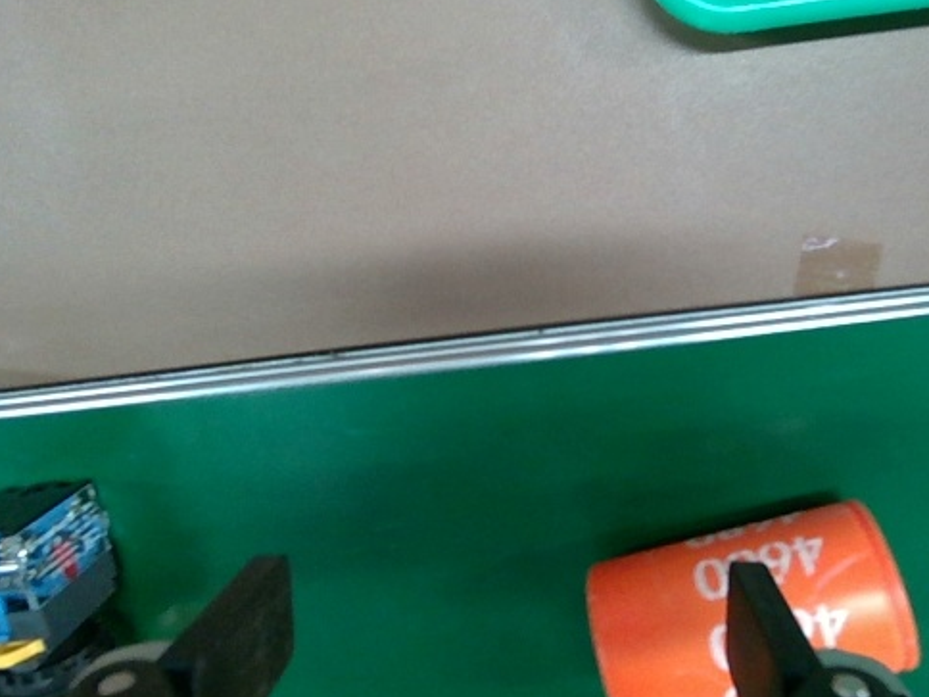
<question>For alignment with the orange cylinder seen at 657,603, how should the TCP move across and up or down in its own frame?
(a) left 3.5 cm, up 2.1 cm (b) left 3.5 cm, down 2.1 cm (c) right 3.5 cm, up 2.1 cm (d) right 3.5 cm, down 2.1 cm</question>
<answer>d</answer>
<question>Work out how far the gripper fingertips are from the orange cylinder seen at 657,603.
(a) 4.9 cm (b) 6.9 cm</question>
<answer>a</answer>
